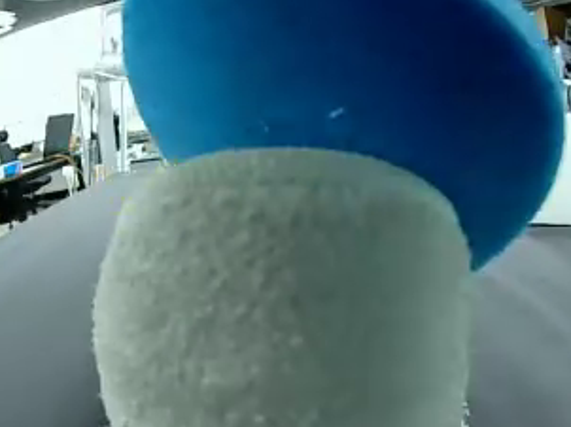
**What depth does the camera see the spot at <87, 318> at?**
23.7 centimeters

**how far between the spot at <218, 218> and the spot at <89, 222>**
50.2 centimeters

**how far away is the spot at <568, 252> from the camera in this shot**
32.8 centimeters

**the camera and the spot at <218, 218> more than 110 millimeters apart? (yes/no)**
No

